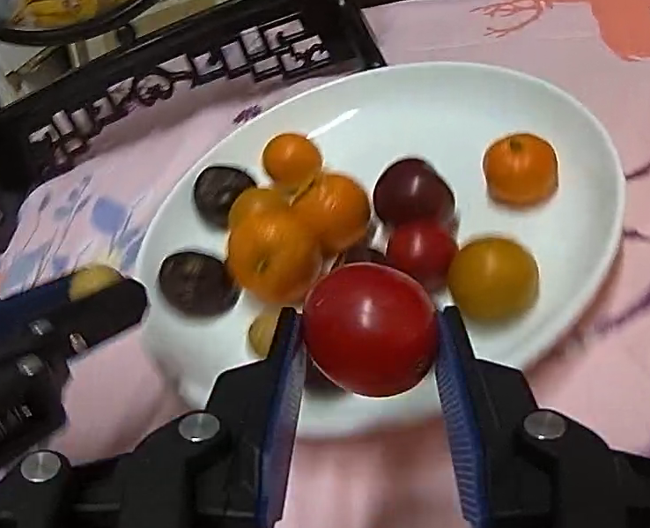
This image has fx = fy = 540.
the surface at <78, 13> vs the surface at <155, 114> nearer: The surface at <78, 13>
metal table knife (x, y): No metal table knife in this image
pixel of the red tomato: <371, 328>
